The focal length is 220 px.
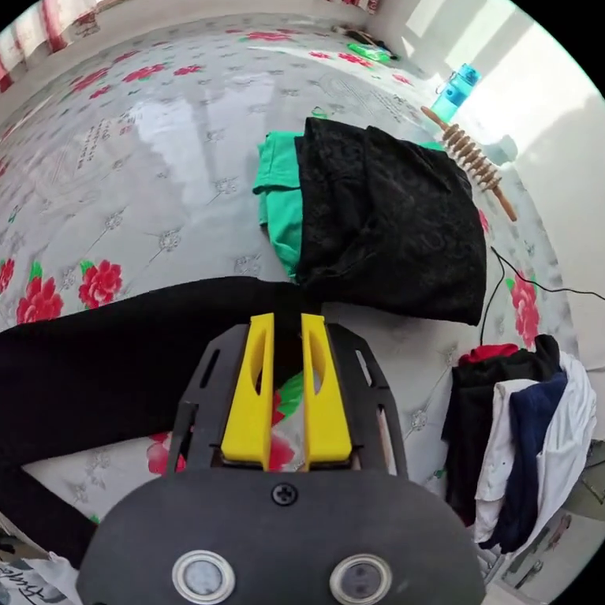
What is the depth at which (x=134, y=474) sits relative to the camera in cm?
19.6

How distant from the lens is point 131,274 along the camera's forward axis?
0.860ft

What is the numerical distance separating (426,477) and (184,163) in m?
0.700

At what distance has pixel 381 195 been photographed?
0.712 feet

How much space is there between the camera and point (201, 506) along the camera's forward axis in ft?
0.113

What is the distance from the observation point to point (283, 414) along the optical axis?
26.3cm

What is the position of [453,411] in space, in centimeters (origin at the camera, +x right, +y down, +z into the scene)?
(26.1, 17.3, 29.7)

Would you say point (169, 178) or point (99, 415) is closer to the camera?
point (99, 415)

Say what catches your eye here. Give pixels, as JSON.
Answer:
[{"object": "flowered bed", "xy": [157, 133]}]

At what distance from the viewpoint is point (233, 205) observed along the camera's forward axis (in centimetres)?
31.6

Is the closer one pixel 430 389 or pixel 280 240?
pixel 280 240

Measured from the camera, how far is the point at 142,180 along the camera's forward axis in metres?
0.297

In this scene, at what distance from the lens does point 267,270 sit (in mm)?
303

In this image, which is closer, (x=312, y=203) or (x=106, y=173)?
(x=312, y=203)

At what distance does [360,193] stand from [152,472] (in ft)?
1.453

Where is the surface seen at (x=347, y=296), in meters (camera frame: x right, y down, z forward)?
(0.042, -0.006, 0.207)

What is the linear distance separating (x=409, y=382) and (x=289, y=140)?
1.339ft

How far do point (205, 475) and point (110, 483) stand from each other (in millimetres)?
376
